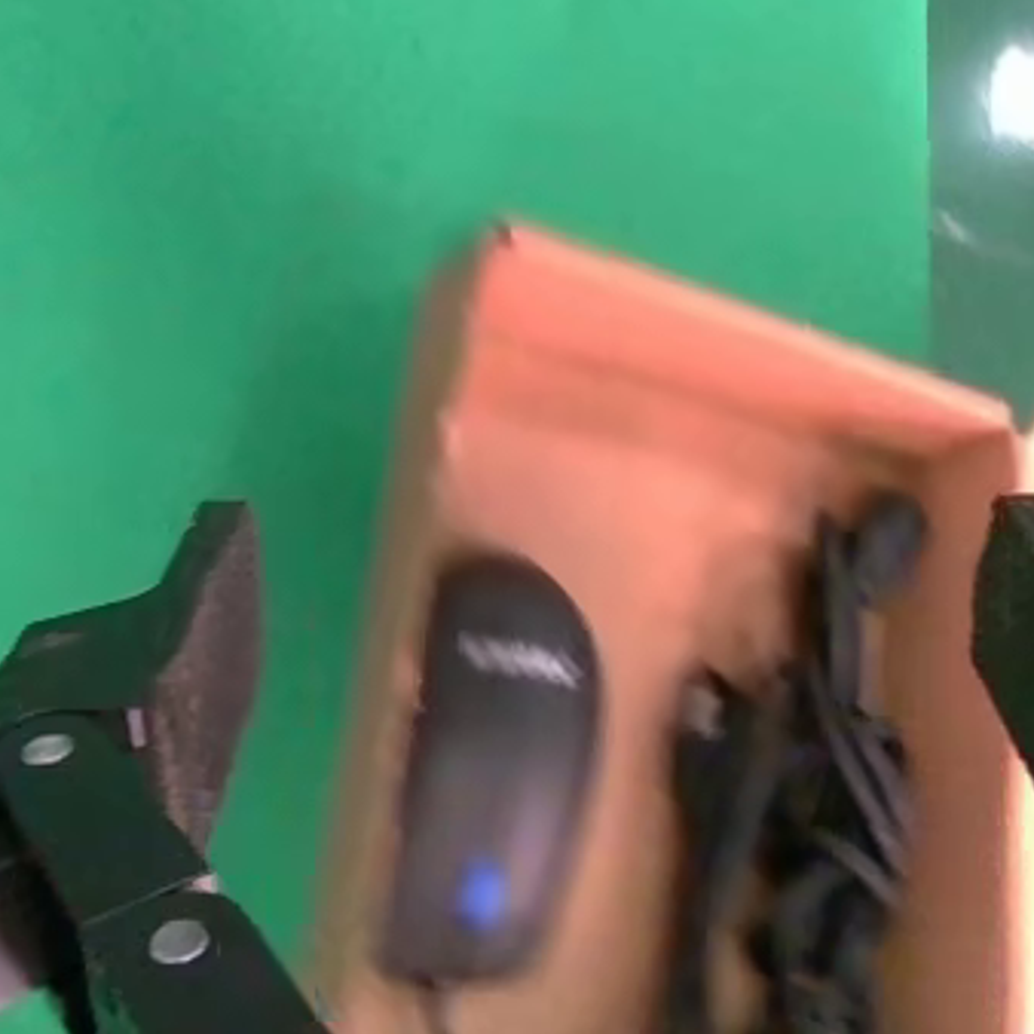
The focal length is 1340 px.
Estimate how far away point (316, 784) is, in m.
0.329
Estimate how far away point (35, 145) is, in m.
0.329
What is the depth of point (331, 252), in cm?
36.2
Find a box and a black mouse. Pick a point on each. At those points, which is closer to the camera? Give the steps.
Box: pixel (585, 408), depth: about 38.6 cm
Black mouse: pixel (484, 757), depth: about 31.5 cm
Comparison: 31.5 < 38.6
Closer: black mouse
